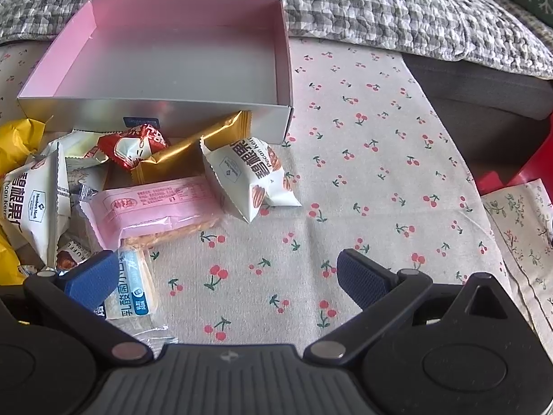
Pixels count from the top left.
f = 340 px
> Locate the pink wafer packet near column 139, row 217 first; is the white packet near column 249, row 174 on its left or right side in the image?
Right
> So if the pink box near column 179, row 61 were to go to where the white packet near column 249, row 174 is, what's that move in the camera's left/right, up/down and forward/back? [centimeters]
Right: 7 centimeters, then down: 12 centimeters, then back: 15 centimeters
> In terms of width, is the pink wafer packet near column 139, row 217 larger than 2 centimeters? (Y/N)
Y
> i need to know: does the pink wafer packet near column 139, row 217 go farther from the camera or closer to the camera when it's moved to the pink box near column 179, row 61?
Farther
> The pink box near column 179, row 61 doesn't move. Which direction in the frame, up or down, does the pink wafer packet near column 139, row 217 have to travel to reach it?
Up
